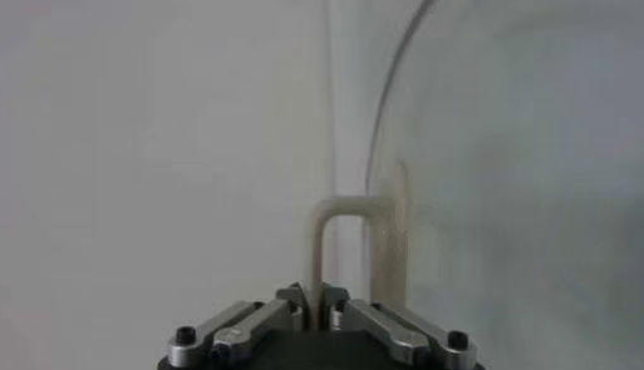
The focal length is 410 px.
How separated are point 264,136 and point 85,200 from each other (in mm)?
246

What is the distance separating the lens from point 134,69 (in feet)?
1.74

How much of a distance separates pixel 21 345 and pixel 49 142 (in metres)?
0.26

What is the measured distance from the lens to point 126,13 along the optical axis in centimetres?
52.9

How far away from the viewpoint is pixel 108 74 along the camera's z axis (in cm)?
52.2

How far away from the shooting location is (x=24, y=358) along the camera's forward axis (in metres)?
0.49

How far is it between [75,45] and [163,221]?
0.26 metres

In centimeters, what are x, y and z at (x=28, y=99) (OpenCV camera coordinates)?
(-37.6, -10.9, 50.1)

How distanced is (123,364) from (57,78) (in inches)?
14.94

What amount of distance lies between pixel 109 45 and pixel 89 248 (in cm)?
26.6

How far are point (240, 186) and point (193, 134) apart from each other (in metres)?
0.09

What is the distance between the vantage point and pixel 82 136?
512 millimetres

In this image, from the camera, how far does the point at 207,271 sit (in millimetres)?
538

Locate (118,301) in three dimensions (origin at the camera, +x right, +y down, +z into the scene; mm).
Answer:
(-263, 151, 514)

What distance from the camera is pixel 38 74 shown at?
50.4 cm

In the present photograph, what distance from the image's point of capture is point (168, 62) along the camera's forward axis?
21.17 inches

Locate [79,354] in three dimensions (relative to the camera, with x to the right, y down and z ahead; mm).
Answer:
(-310, 217, 502)

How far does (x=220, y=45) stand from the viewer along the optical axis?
552 mm
